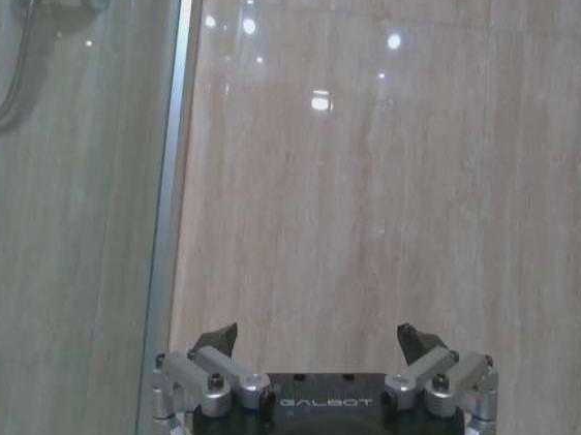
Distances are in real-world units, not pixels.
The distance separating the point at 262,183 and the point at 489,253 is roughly 430 mm.
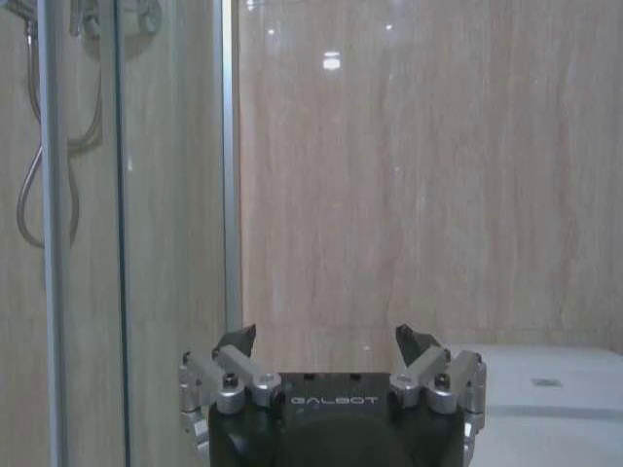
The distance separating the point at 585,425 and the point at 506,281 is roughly 257 mm.
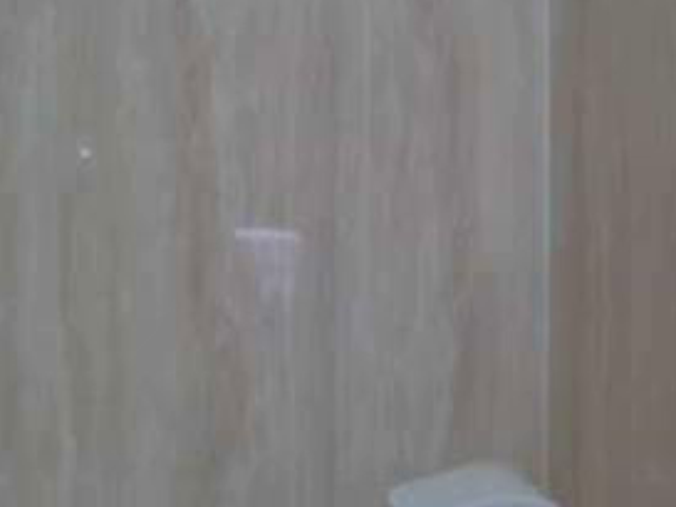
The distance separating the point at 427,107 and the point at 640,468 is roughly 263 mm.
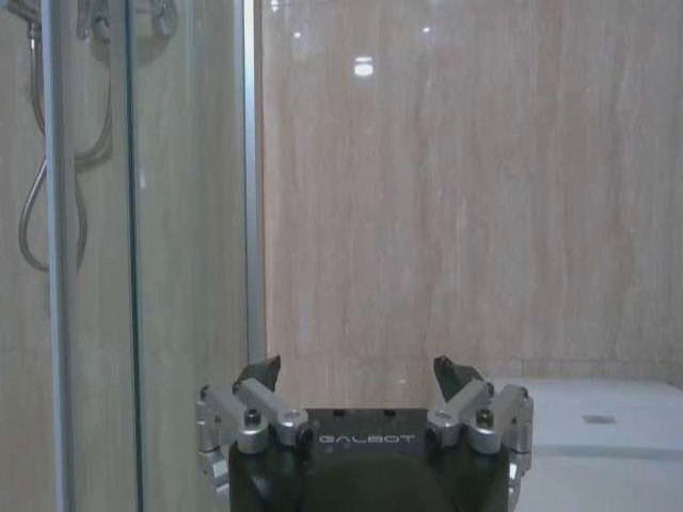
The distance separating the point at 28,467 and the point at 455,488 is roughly 1055 mm.
